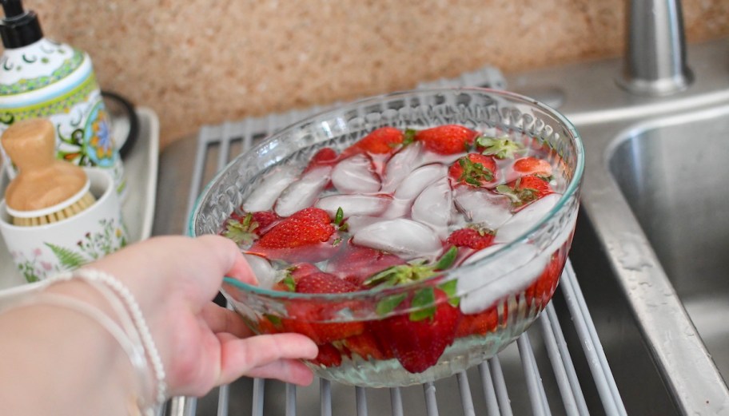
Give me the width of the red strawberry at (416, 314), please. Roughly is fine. I'd put it at 4 cm.
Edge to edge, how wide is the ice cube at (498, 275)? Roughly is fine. My estimate is 3 cm.
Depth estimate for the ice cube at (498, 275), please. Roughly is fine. The ice cube at (498, 275) sits about 59 cm away.
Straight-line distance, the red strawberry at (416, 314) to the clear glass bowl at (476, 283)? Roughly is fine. ~3 cm
